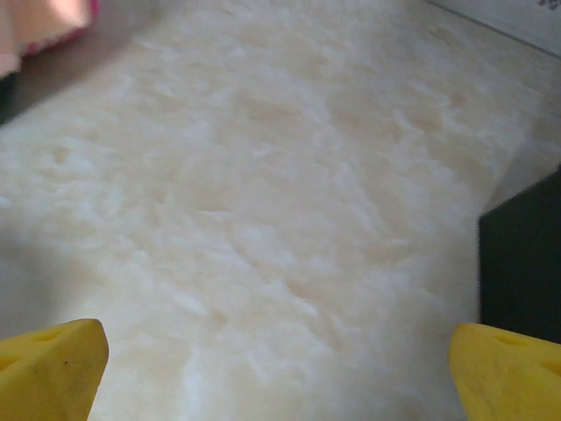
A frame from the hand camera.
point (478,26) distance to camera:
413 millimetres.
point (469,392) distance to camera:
86 millimetres.
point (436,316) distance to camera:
226 millimetres.
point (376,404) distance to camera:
193 millimetres.
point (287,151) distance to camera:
263 millimetres.
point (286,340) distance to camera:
199 millimetres.
